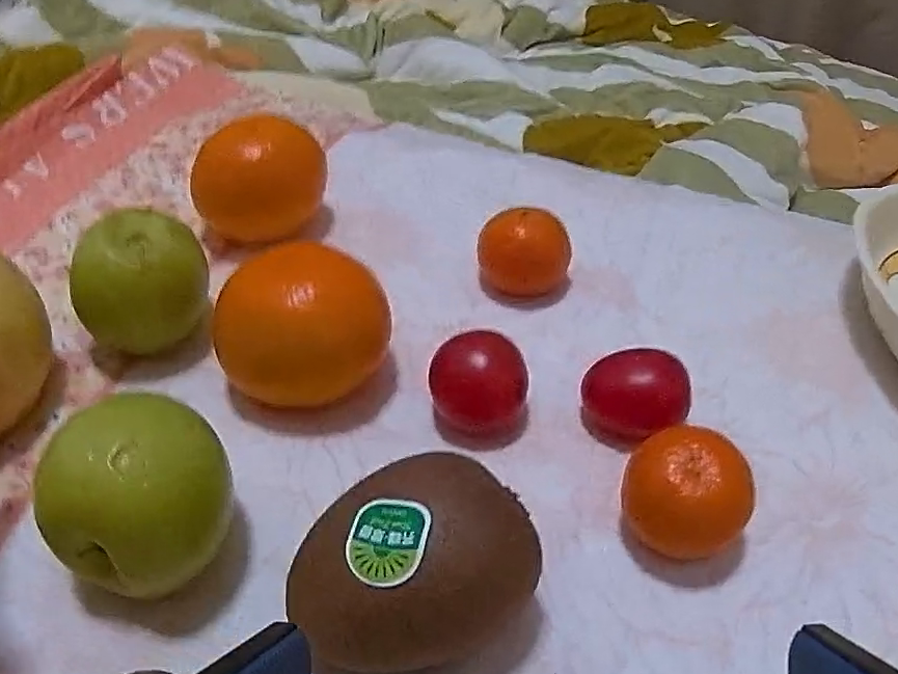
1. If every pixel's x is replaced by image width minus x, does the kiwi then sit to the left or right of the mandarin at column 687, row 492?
right
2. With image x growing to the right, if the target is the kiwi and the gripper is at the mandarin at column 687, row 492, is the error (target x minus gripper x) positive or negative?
negative
